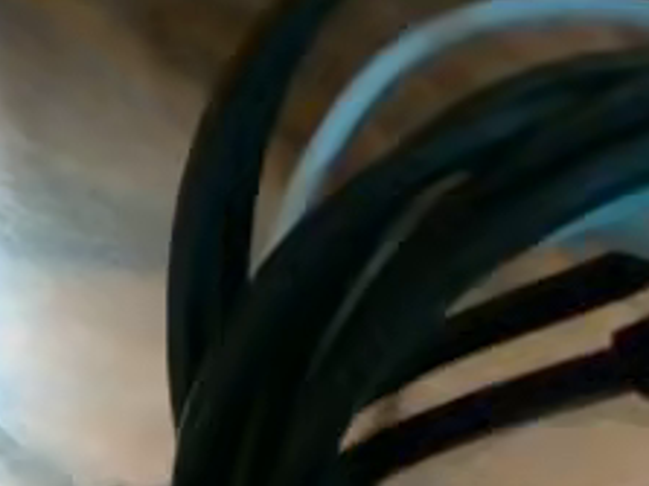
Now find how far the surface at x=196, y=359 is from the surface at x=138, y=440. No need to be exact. The 3D distance between the surface at x=138, y=440 and the surface at x=196, y=359 comes to 7 centimetres.
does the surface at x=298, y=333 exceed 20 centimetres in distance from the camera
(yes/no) No.
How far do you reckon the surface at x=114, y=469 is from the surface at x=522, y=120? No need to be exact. In the real scene, the surface at x=114, y=469 and the surface at x=522, y=120 are separated by 11 centimetres, point to point.
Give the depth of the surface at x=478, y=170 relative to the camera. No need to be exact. Looking through the camera, the surface at x=478, y=170 is about 9 centimetres away.
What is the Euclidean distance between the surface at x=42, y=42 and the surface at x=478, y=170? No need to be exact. A string stretched from the surface at x=42, y=42 to the surface at x=478, y=170 would measure 7 centimetres.
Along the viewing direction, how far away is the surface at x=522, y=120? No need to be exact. The camera is separated from the surface at x=522, y=120 by 9 centimetres.
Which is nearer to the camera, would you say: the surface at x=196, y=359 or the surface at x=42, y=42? Between the surface at x=196, y=359 and the surface at x=42, y=42, the one that comes first in depth is the surface at x=196, y=359.
